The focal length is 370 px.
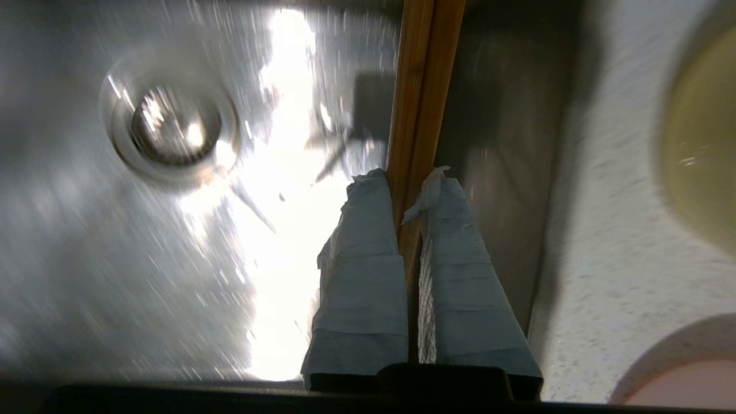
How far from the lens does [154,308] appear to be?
1.218 feet

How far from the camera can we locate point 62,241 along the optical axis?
14.18 inches

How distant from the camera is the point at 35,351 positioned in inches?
14.37

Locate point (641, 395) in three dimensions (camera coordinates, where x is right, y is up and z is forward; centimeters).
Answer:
(13.2, -9.1, 17.7)

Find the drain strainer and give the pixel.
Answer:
[172, 123]

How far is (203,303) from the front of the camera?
0.374 m

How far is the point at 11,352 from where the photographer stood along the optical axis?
0.361 metres

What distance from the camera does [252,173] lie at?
1.187ft

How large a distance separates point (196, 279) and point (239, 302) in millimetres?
48

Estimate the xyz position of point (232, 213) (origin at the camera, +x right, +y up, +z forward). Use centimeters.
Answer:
(-13.6, -0.5, 36.5)

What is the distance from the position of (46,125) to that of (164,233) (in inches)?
5.49

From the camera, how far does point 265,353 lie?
14.98 inches

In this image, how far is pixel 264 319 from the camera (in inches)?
14.89

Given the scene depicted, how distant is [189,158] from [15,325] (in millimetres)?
239

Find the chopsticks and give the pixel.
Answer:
(422, 86)

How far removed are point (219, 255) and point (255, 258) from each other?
36mm
